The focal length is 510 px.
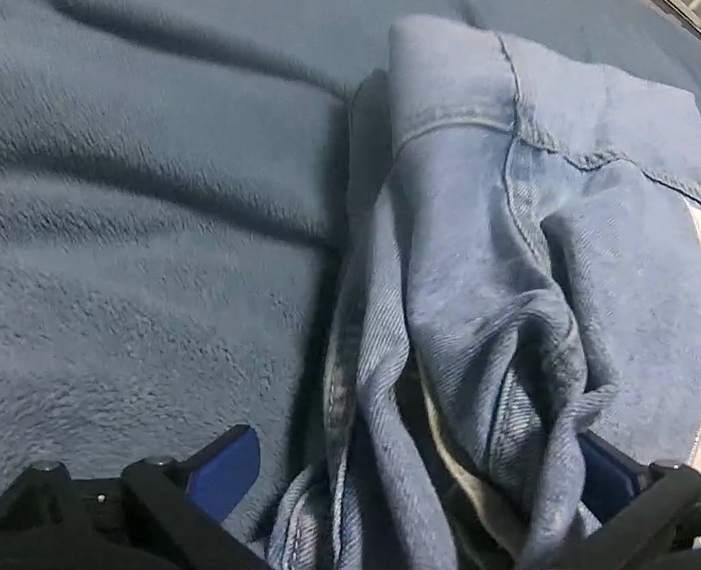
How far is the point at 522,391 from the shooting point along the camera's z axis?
127 millimetres

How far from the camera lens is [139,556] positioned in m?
0.06

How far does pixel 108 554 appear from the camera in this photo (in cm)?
6.2

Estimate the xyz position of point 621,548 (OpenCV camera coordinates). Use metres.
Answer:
(0.040, 0.039, 0.061)

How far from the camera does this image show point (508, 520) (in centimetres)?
11.9

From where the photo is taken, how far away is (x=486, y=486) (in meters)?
0.12

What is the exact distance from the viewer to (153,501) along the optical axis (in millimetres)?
80

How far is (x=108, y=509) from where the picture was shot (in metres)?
0.08

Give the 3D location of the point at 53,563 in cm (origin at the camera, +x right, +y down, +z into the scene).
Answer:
(-4.3, 3.8, 5.6)

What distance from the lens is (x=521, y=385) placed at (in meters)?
0.13

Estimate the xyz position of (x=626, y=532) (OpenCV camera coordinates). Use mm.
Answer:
(43, 39, 65)

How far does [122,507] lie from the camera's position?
0.09 metres
